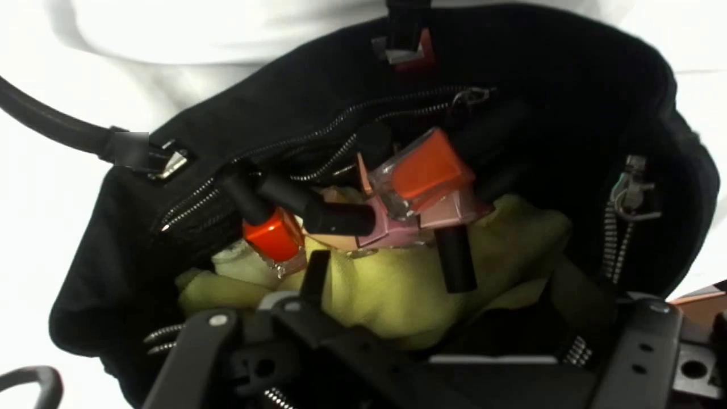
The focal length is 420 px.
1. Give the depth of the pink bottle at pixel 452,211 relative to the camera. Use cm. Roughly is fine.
20 centimetres
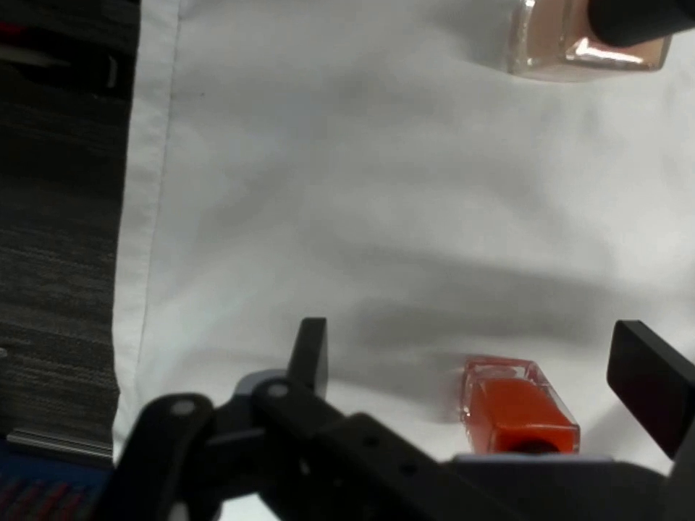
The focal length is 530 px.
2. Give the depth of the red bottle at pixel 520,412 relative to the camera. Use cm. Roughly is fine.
16 centimetres
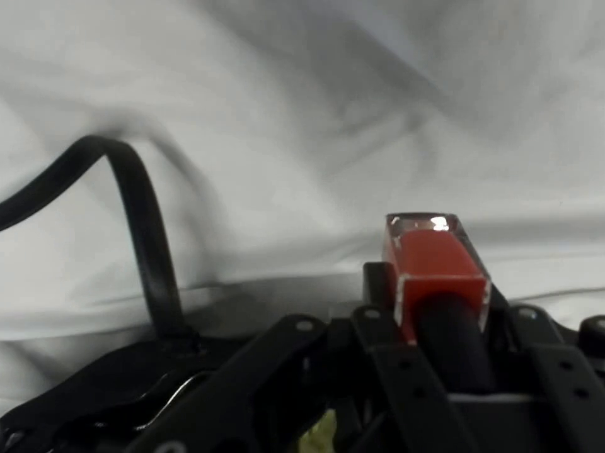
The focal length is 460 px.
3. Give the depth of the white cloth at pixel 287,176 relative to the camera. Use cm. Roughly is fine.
27 centimetres
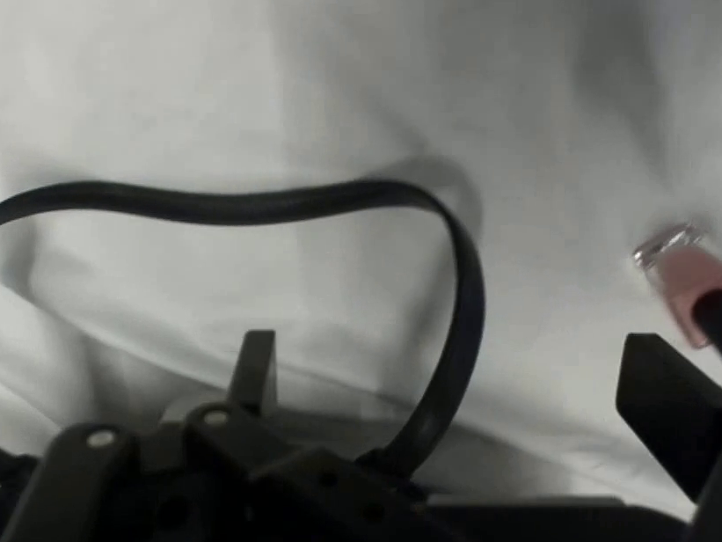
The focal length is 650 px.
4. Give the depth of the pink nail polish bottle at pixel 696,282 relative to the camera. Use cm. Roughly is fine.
25 centimetres
